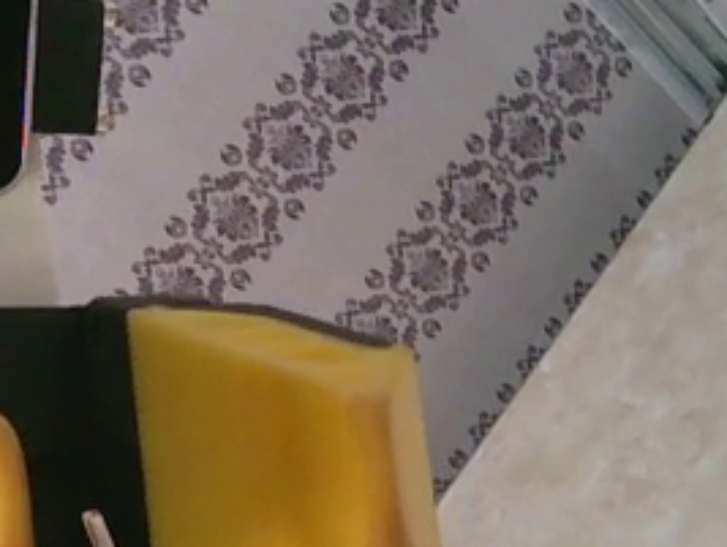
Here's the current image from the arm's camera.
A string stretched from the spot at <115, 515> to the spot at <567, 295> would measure 0.686 m.
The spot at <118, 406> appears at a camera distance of 0.156 m.
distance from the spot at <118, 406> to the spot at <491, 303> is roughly 0.649 m
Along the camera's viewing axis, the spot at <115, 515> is 0.156 m out.
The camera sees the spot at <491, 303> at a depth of 0.793 m.
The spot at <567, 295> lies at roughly 0.817 m from the camera.
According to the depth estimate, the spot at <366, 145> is 0.751 m from the camera.
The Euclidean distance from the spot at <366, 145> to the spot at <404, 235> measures 0.068 m.
